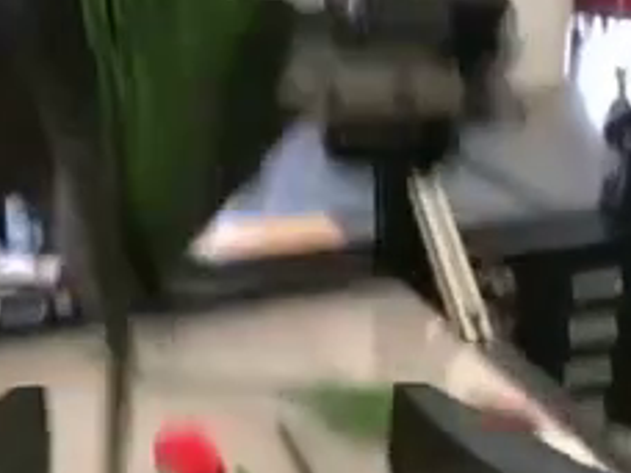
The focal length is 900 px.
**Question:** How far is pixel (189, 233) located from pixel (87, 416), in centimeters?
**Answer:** 41.5 centimeters

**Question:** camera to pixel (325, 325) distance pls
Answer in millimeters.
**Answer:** 700 millimeters

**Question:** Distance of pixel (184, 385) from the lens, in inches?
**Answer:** 24.0 inches

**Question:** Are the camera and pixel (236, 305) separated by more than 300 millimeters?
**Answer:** Yes

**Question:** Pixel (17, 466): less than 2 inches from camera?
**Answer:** No

